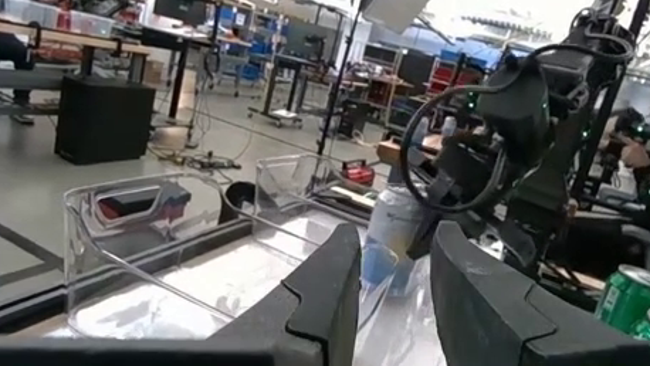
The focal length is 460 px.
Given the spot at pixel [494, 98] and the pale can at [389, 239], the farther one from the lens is the pale can at [389, 239].
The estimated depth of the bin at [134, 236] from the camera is 19 inches.
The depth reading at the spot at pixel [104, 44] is 130 inches.
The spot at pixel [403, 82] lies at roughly 199 inches from the camera.
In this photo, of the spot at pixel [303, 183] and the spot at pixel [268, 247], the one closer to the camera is the spot at pixel [268, 247].
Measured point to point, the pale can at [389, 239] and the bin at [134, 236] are 11 inches apart.
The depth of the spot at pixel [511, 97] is 17 inches.
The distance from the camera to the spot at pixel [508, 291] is 3 inches.
